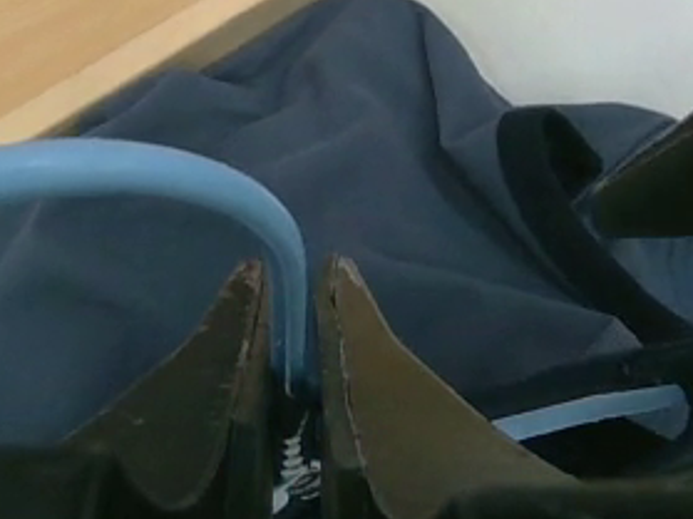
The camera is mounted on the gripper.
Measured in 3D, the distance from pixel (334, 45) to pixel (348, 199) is 2.9 in.
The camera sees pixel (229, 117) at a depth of 15.8 in.
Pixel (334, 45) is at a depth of 15.9 in.
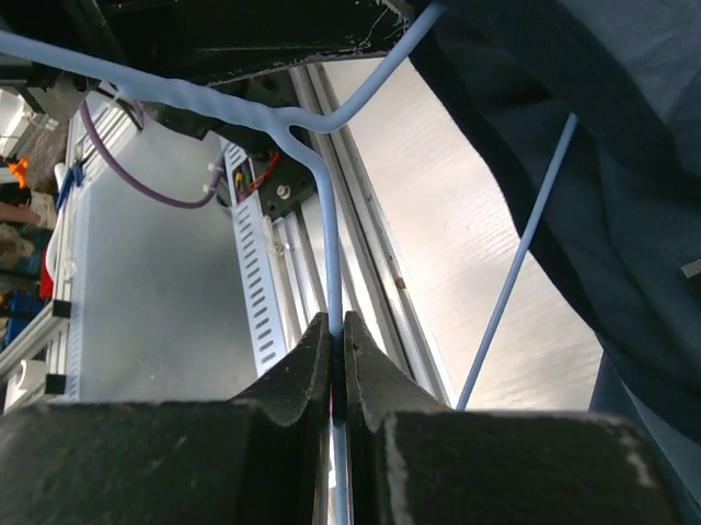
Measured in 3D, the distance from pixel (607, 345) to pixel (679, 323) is 1.3 in.
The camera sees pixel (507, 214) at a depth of 10.6 in.
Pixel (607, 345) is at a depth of 7.9 in.
